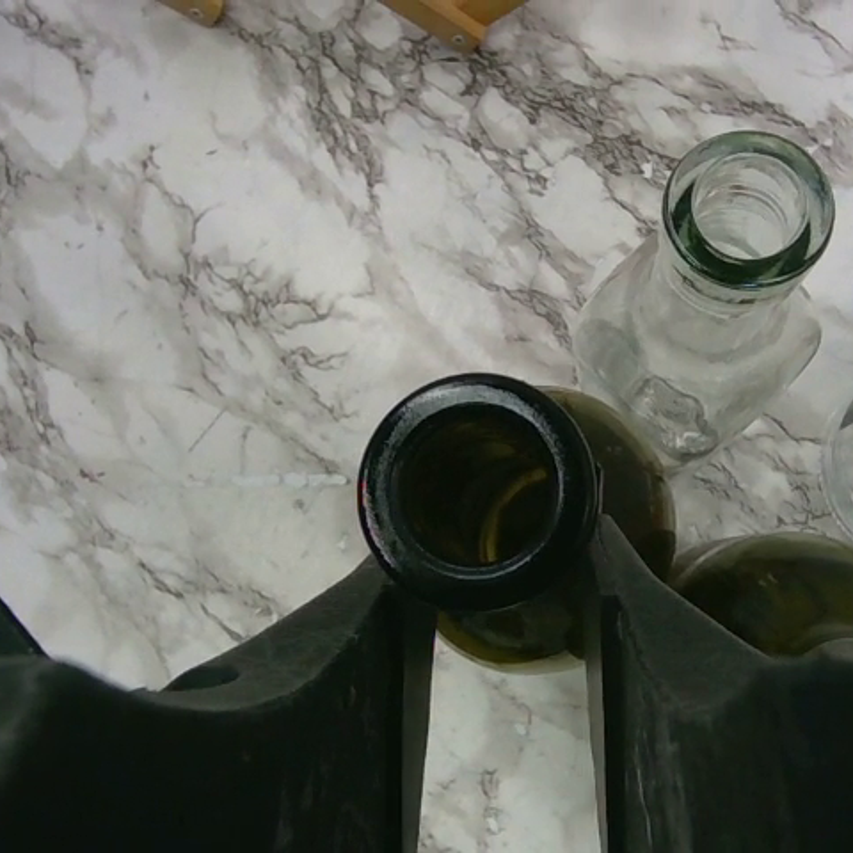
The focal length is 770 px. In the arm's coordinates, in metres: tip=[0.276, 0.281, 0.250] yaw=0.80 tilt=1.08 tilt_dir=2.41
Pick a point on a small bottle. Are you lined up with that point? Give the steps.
Small bottle: pixel (807, 599)
Spot straight below the gripper: (569, 567)
Error right in the image ≈ 0.066 m
Error up in the image ≈ -0.014 m
Image right, in the arm's axes = (cos(yaw), sin(yaw)) = (cos(0.80), sin(0.80)) = (0.697, 0.717)
Image up, in the arm's axes = (-sin(yaw), cos(yaw)) = (-0.717, 0.697)
Move = error right · image right + error up · image up = 0.066 · (0.697, 0.717) + (-0.014) · (-0.717, 0.697) = (0.056, 0.038) m
Target = tip + move = (0.276, 0.281) + (0.056, 0.038) = (0.332, 0.319) m
Length of the move = √(0.056² + 0.038²) = 0.068 m
Lined up (within 0.02 m)? 0.068 ≥ 0.02, so no
